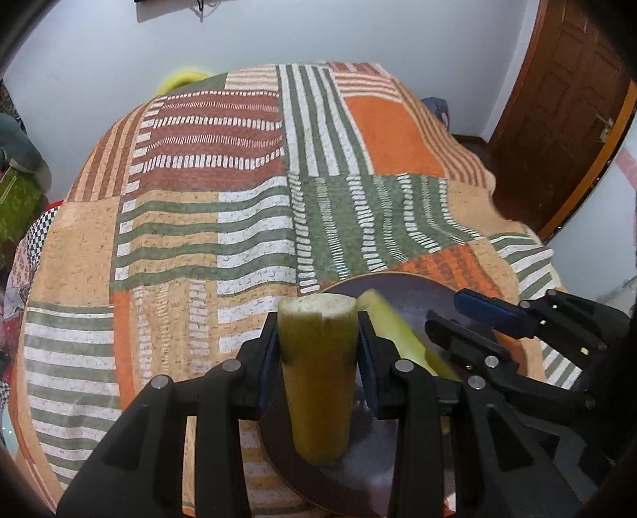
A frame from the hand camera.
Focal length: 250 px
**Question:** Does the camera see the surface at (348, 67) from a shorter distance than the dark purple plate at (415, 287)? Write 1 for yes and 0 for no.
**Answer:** 0

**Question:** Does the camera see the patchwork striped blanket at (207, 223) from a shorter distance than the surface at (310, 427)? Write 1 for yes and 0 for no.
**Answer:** 0

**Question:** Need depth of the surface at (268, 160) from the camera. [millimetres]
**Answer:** 258 millimetres.

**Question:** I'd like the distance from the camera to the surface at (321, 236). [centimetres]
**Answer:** 23.9 centimetres.

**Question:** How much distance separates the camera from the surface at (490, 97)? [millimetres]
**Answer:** 1240 millimetres.

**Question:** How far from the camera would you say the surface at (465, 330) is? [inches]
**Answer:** 4.3 inches.

